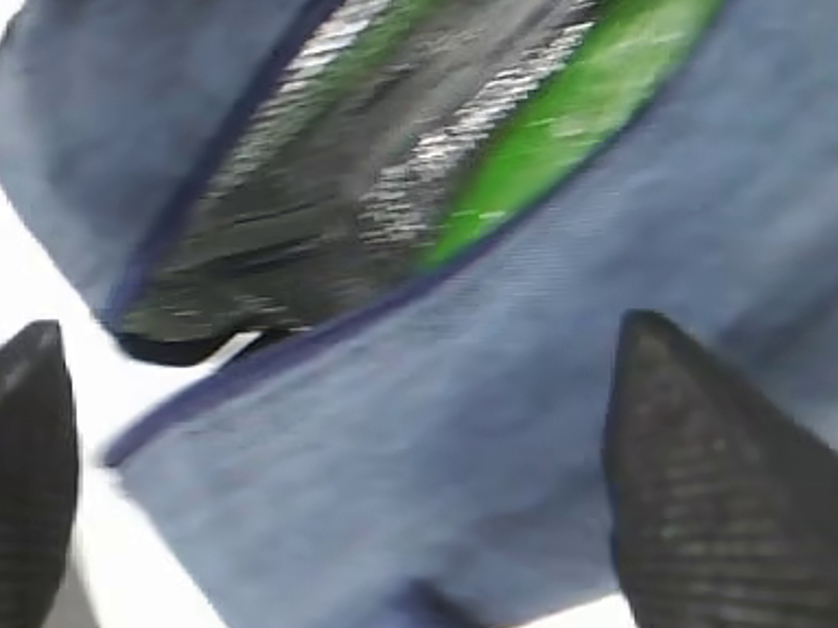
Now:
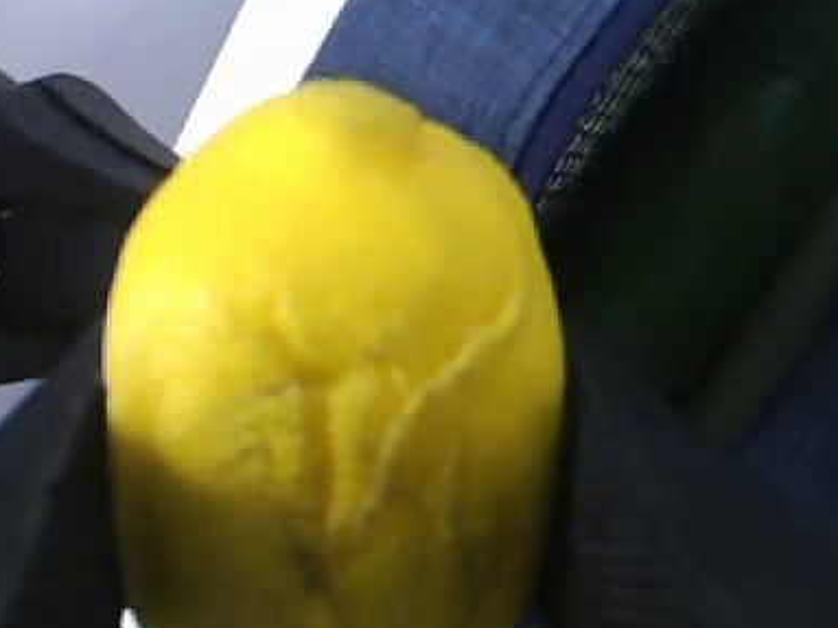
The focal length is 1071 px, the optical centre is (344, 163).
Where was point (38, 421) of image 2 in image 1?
on the gripper
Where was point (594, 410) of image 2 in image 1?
on the gripper
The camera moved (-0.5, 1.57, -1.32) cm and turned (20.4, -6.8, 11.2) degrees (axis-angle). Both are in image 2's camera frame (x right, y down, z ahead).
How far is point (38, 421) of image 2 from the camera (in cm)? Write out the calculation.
Match in image 1: it moves with the camera, so can't triangulate
Depth ≈ 9.5 cm
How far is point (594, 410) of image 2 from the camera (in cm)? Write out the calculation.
Match in image 1: it moves with the camera, so can't triangulate
Depth ≈ 9.7 cm
